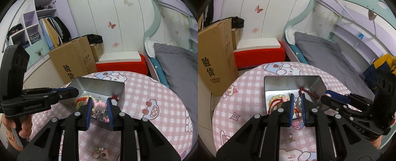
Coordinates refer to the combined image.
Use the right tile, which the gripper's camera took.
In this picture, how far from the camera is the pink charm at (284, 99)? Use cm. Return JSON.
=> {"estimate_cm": 18.1}
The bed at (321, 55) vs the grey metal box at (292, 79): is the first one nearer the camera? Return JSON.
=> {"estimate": false}
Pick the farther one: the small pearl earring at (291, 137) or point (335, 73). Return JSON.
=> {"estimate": "point (335, 73)"}
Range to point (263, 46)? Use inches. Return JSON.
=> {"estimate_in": 35.2}
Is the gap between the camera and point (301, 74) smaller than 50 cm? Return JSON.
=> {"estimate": true}
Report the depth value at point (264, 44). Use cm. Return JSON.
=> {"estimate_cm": 92.0}
